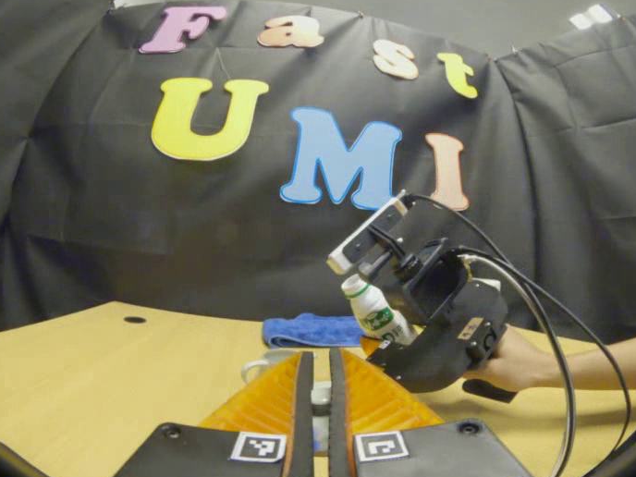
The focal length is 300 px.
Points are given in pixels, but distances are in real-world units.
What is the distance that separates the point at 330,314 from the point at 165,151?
0.74 m

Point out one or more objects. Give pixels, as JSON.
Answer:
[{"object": "pale teapot lid", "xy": [322, 395]}, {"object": "bottle", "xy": [373, 311]}]

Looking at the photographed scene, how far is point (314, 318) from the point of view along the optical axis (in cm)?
78.6

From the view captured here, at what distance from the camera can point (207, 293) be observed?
818 mm

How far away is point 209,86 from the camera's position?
0.81m

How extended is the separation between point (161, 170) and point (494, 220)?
3.639ft

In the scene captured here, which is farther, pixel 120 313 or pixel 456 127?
pixel 456 127

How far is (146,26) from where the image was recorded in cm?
76.2

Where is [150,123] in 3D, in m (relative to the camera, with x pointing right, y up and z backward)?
(-0.523, 0.396, -0.755)

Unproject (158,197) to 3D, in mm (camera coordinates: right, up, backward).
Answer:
(-459, 128, -767)

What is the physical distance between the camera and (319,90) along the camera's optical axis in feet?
2.88

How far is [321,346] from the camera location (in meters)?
0.64

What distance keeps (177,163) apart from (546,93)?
1.37 metres

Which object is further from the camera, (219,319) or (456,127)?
(456,127)

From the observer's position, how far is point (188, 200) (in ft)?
2.57

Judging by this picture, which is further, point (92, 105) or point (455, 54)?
point (455, 54)

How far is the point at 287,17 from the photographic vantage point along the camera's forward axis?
0.91 m

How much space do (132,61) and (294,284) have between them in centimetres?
107.7
